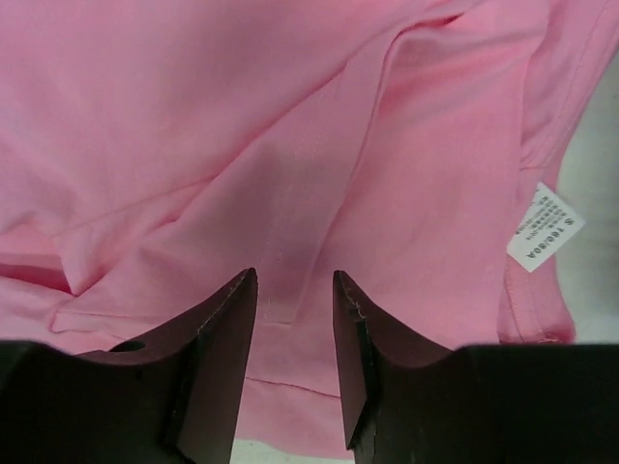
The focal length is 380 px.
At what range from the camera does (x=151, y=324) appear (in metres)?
0.166

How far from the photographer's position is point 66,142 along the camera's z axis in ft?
0.488

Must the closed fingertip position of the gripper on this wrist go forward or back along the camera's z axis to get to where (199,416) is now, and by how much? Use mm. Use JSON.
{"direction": "back", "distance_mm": 76}

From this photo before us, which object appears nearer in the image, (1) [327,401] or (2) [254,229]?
(2) [254,229]

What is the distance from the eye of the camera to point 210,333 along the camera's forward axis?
85 millimetres

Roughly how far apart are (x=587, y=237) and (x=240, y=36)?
171 millimetres

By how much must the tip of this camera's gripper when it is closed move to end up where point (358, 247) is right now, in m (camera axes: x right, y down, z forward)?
(0.027, -0.012, 0.016)

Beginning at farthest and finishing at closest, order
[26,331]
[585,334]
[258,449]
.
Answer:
[258,449] > [585,334] > [26,331]

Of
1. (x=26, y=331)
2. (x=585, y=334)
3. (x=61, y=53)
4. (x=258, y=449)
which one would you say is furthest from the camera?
(x=258, y=449)

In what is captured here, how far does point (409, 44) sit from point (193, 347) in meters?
0.125

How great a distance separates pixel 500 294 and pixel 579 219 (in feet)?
0.152

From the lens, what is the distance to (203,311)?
0.328 ft

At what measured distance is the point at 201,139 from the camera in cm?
14.7

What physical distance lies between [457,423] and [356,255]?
0.128m

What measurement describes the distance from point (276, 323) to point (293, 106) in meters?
0.095

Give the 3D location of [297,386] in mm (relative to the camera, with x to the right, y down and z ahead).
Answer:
(-6, 74, 187)

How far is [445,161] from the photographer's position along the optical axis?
15.5cm

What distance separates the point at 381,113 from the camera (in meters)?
0.148

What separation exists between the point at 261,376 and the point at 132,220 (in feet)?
0.309

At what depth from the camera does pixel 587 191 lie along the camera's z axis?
16.2cm

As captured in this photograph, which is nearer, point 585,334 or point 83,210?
point 83,210

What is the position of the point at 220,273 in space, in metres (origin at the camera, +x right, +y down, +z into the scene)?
(-0.039, 0.015, 0.163)

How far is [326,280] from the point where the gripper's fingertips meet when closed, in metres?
0.025

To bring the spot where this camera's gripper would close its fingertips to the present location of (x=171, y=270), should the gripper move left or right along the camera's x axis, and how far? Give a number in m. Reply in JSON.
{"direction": "left", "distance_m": 0.052}

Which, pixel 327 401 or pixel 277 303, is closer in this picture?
pixel 277 303

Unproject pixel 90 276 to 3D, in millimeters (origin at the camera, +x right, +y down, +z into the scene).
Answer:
(-95, 17, 162)

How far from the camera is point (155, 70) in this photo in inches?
5.54
